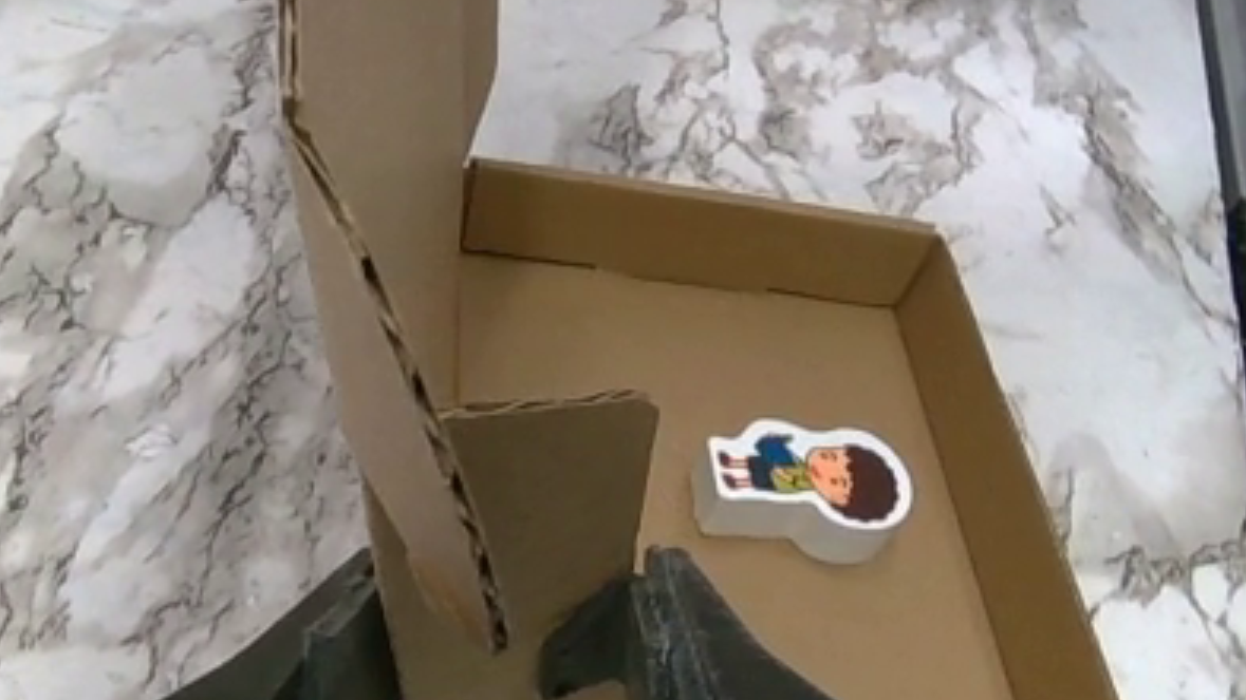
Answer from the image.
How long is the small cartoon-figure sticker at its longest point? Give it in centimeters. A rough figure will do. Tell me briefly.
Roughly 5 cm at its longest.

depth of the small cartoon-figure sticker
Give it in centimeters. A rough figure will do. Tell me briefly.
Around 29 cm.

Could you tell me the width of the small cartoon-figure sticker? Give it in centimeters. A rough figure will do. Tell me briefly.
Best guess: 3 cm.

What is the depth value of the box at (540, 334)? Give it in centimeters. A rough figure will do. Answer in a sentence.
The box at (540, 334) sits about 33 cm away.

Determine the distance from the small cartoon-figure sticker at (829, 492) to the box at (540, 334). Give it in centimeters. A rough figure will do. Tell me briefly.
Approximately 9 cm.

